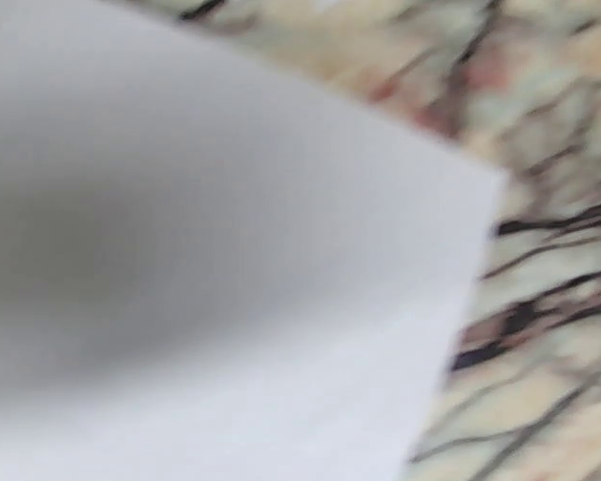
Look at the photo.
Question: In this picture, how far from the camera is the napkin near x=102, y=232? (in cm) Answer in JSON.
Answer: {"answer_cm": 14.9}

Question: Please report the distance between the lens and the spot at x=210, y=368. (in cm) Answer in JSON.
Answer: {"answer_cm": 16.1}

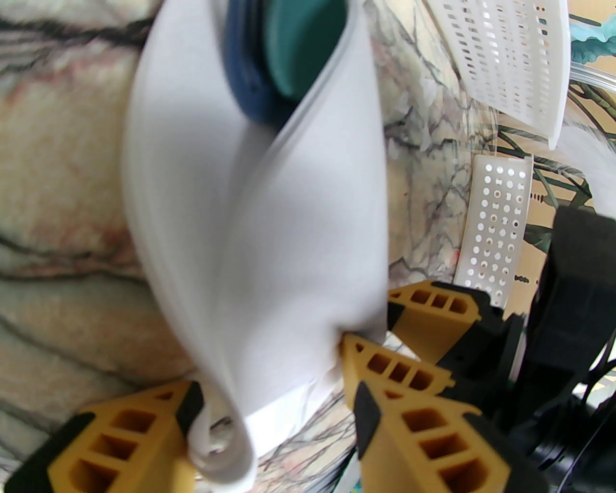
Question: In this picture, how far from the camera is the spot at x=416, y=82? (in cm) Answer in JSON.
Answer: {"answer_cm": 16.9}

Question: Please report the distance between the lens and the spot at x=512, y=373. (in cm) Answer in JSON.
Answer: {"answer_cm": 10.4}

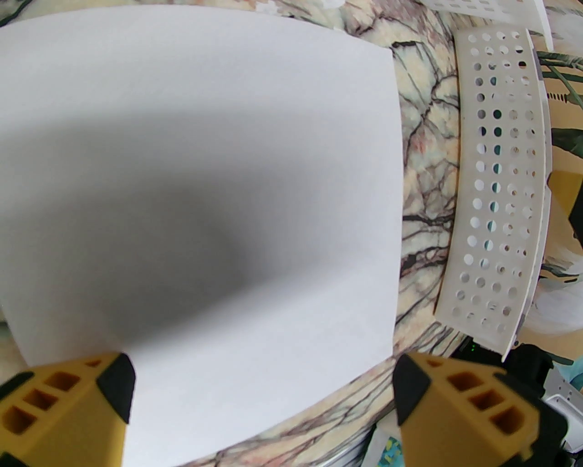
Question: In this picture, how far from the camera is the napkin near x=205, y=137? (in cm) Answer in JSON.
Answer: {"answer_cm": 9.8}

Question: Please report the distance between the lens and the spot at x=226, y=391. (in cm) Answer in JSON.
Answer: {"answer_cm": 12.0}

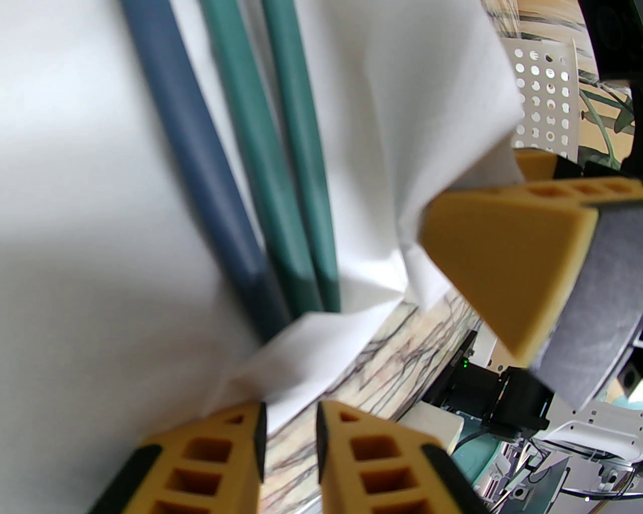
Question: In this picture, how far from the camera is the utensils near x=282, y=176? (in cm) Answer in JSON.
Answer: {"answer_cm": 6.9}

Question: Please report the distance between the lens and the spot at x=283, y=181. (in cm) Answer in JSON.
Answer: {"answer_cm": 6.9}

